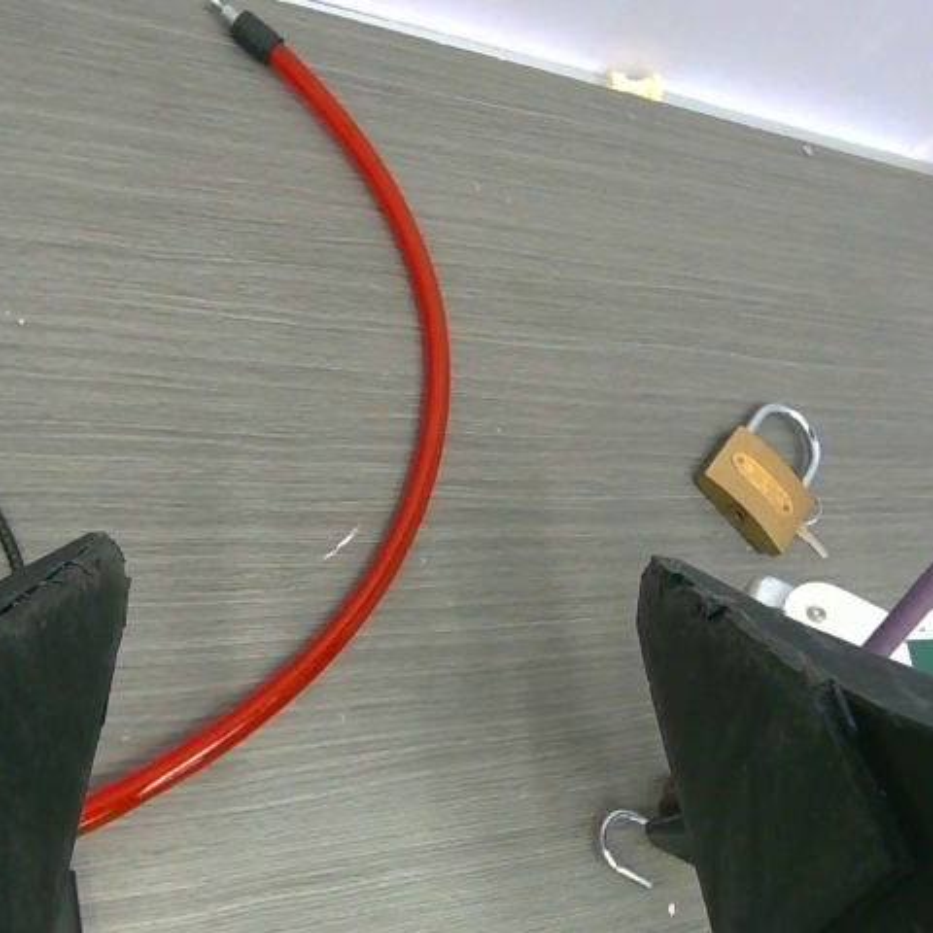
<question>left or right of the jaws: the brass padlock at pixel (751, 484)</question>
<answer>right</answer>
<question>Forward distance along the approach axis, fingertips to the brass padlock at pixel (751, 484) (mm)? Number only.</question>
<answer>230</answer>
